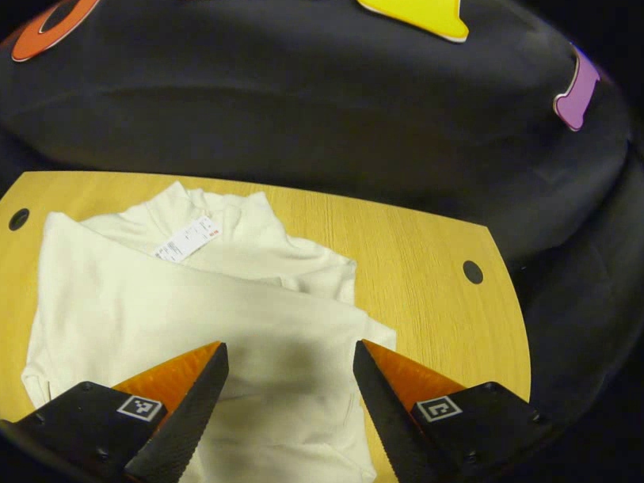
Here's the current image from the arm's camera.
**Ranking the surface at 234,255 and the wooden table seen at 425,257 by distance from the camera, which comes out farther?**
the wooden table seen at 425,257

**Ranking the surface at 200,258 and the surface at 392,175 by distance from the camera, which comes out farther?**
the surface at 392,175

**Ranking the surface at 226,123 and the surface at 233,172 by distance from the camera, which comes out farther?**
the surface at 233,172

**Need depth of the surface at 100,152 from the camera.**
~10.4 inches

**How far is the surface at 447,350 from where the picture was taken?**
~13.1 inches

